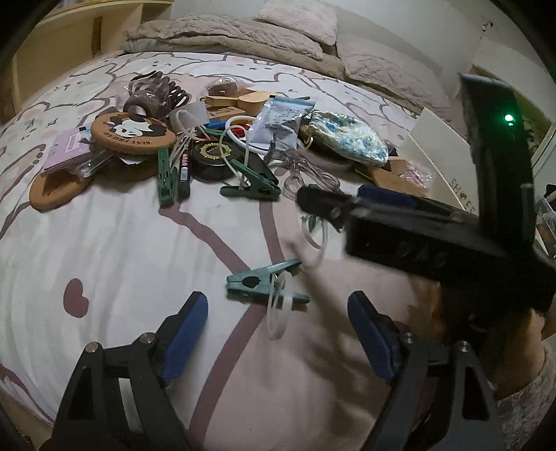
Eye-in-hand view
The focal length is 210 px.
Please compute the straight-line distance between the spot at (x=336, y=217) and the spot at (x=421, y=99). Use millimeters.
1100mm or so.
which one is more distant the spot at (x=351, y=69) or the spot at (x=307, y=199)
It's the spot at (x=351, y=69).
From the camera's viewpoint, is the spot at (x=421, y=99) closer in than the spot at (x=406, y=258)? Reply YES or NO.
NO
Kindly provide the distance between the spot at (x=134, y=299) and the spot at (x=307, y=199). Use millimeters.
approx 129mm
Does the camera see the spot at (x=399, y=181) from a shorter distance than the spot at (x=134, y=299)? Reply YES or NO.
NO
